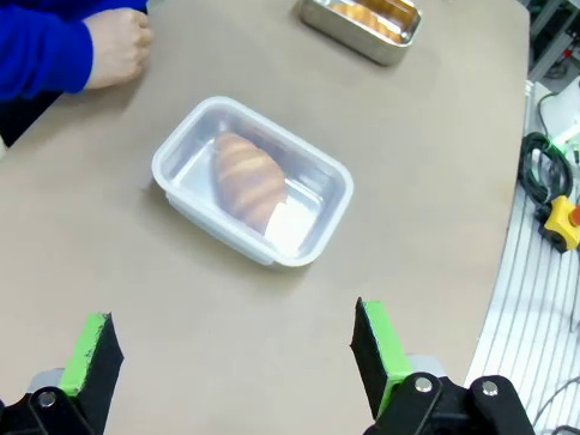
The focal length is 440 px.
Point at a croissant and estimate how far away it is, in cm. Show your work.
Location: (252, 189)
Edge pixels: (215, 161), (279, 203)
Size in the image = sqrt((279 - 215)^2 + (203 - 161)^2) = 77 px
Physical size ≈ 8.5 cm
Distance from the camera = focal length * physical size / size in the image = 440 * 8.5 / 77 = 48.6 cm
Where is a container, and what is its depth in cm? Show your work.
Location: (206, 175)
Edge pixels: (170, 135), (332, 233)
Size in the image = sqrt((332 - 170)^2 + (233 - 135)^2) = 189 px
Physical size ≈ 19.5 cm
Distance from the camera = focal length * physical size / size in the image = 440 * 19.5 / 189 = 45.4 cm
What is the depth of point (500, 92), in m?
0.637
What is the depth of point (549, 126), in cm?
76.4
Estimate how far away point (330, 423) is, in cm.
38.5
